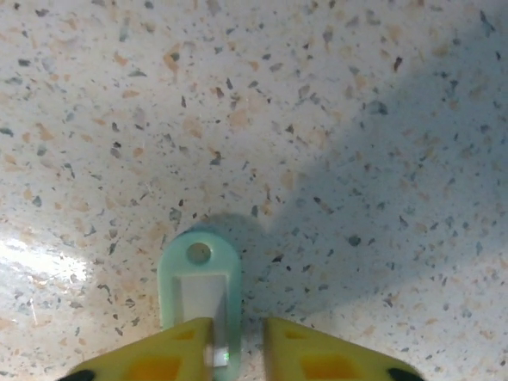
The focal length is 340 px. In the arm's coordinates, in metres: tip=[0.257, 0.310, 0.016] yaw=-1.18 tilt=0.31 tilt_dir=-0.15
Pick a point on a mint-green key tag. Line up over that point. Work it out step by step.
Mint-green key tag: pixel (201, 284)
Going straight down, the gripper lands at: (237, 331)
Error right in the picture ≈ -0.010 m
Error up in the picture ≈ 0.014 m
Picture right, in the arm's axes = (cos(yaw), sin(yaw)) = (cos(-1.18), sin(-1.18)) = (0.381, -0.925)
Picture up, in the arm's axes = (-sin(yaw), cos(yaw)) = (0.925, 0.381)
Move = error right × picture right + error up × picture up = -0.010 × (0.381, -0.925) + 0.014 × (0.925, 0.381) = (0.009, 0.015) m
New position = tip + move = (0.257, 0.310) + (0.009, 0.015) = (0.266, 0.325) m
Distance to move = √(0.009² + 0.015²) = 0.017 m
Lined up before moving (within 0.02 m)? 0.017 < 0.02, so yes
